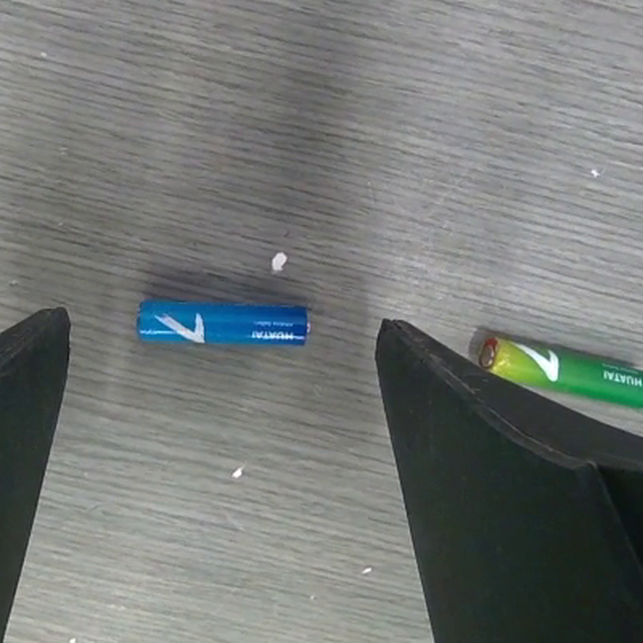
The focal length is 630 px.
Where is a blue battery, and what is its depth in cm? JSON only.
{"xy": [163, 320], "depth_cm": 15.6}
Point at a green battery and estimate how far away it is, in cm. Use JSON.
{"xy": [531, 365], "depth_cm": 15.7}
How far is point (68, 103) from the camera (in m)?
0.155
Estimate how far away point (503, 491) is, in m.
0.083
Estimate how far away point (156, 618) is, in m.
0.189
